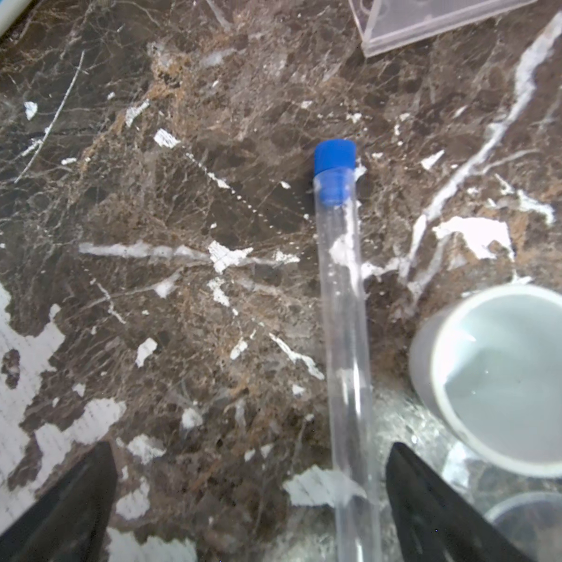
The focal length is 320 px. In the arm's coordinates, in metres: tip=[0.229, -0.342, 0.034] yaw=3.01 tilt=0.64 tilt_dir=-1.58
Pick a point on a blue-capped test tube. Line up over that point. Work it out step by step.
Blue-capped test tube: pixel (358, 513)
Where the gripper would land: (251, 436)
Error right in the picture ≈ 0.039 m
Error up in the picture ≈ -0.024 m
Picture right, in the arm's axes = (cos(yaw), sin(yaw)) = (cos(3.01), sin(3.01)) = (-0.991, 0.131)
Picture up, in the arm's axes = (-sin(yaw), cos(yaw)) = (-0.131, -0.991)
Move = error right × picture right + error up × picture up = 0.039 × (-0.991, 0.131) + (-0.024) × (-0.131, -0.991) = (-0.036, 0.029) m
New position = tip + move = (0.229, -0.342) + (-0.036, 0.029) = (0.193, -0.313) m
Distance to move = √((-0.036)² + 0.029²) = 0.046 m
Already lined up (within 0.02 m)? 0.046 ≥ 0.02, so no
